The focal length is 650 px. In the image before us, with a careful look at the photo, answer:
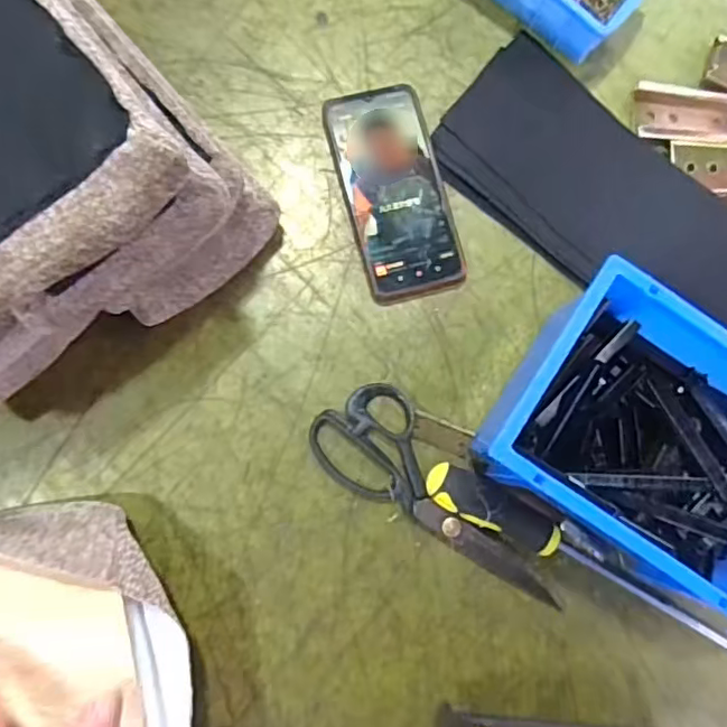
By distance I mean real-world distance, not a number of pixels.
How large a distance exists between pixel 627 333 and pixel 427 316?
0.488 feet

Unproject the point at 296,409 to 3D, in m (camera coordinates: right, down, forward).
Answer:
(-0.051, 0.035, 0.495)

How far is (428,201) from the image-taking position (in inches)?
20.23

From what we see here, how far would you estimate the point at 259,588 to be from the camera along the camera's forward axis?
0.48m

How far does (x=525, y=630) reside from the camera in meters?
0.49

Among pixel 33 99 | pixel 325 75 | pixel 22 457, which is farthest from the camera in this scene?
pixel 325 75

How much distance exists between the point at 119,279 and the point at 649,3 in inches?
19.77

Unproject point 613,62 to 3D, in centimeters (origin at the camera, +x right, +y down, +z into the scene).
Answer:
(21.2, -25.5, 54.8)

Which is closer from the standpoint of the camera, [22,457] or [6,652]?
[6,652]

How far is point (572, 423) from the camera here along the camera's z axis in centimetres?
44.0

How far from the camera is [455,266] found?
1.677ft

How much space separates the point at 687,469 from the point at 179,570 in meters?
0.37

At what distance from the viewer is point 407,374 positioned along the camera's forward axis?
504 millimetres

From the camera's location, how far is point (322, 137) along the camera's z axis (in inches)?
20.51

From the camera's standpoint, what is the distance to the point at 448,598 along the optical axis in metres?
0.48

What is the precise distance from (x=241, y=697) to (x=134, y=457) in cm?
19.0

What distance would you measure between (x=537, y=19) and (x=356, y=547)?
0.45m

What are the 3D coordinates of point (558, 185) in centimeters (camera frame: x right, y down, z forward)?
(16.1, -14.7, 53.2)

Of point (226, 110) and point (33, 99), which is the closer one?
point (33, 99)

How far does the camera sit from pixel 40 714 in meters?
0.42

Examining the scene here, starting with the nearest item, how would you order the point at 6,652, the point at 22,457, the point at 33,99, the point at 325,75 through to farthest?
the point at 33,99 < the point at 6,652 < the point at 22,457 < the point at 325,75

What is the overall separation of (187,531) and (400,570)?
16.1 cm
